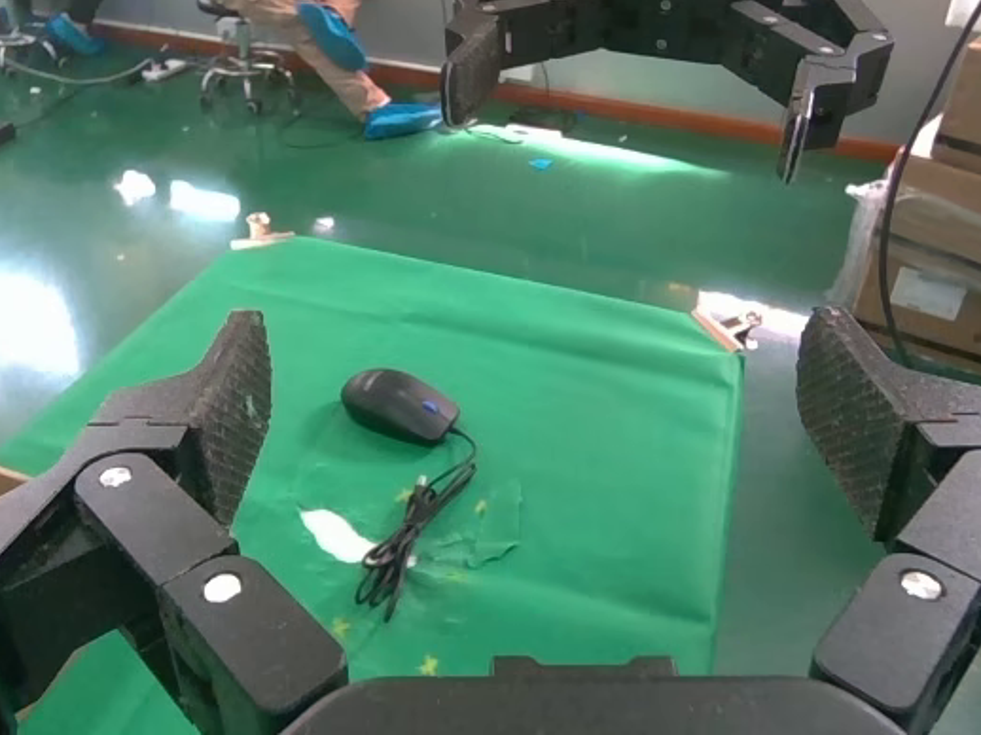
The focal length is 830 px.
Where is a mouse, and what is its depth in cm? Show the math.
Location: (400, 404)
Edge pixels: (345, 384), (455, 426)
Size in the image = sqrt((455 - 345)**2 + (426 - 384)**2) = 118 px
True size ~ 10.4 cm
Distance from the camera = focal length * true size / size in the image = 830 * 10.4 / 118 = 73.2 cm
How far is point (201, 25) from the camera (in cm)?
418.1
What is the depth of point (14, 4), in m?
4.113
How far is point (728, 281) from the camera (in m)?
2.499
